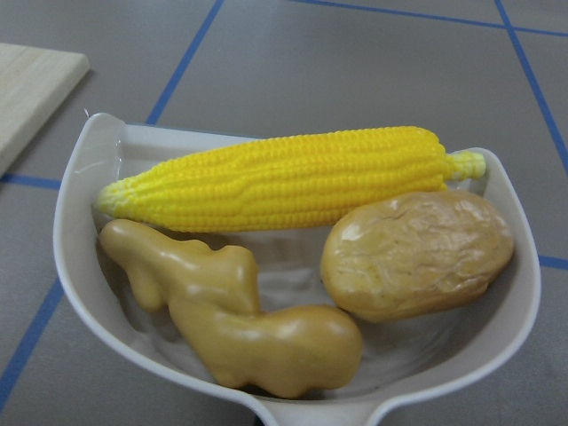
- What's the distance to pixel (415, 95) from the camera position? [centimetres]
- ~44.4 centimetres
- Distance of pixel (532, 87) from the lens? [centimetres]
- ~46.8 centimetres
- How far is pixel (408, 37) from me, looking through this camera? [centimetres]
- ~52.6 centimetres
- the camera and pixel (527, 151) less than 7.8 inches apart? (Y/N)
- N
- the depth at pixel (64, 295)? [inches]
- ~10.9 inches
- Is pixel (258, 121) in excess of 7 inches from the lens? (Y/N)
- Y
